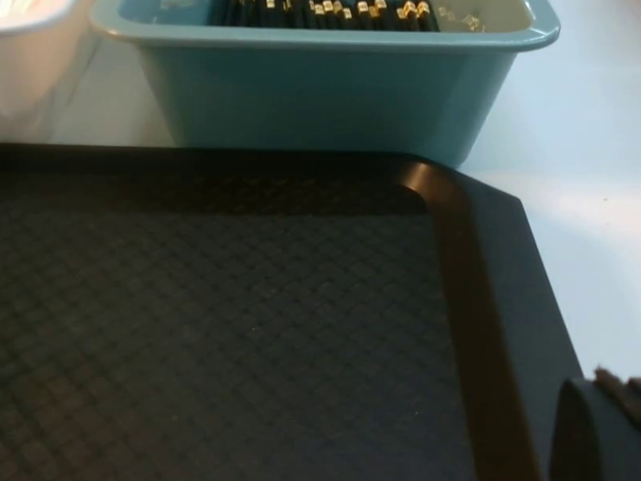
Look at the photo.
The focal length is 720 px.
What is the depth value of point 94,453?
It's about 26.0cm away.

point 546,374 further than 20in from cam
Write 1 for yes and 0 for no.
0

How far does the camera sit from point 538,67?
51.0cm, roughly.

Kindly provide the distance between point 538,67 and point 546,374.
Around 31.3cm, point to point.

